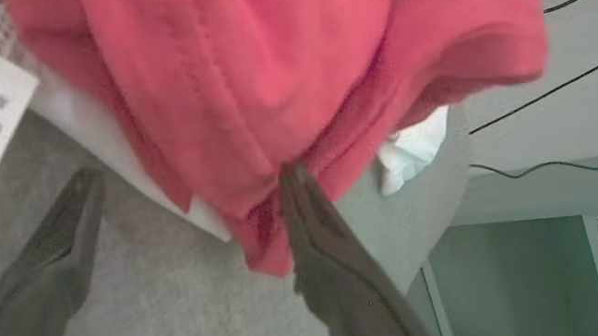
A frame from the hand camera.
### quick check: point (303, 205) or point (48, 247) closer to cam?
Point (48, 247).

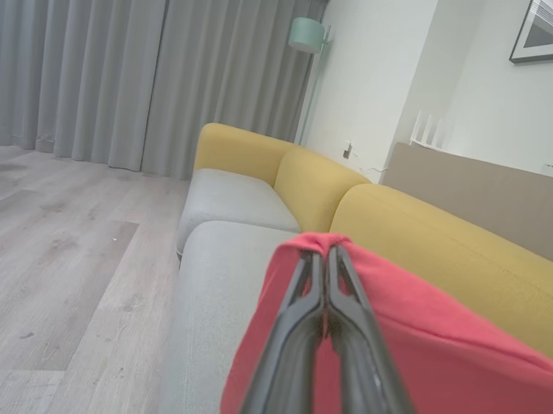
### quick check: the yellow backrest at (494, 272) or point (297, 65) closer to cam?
The yellow backrest at (494, 272).

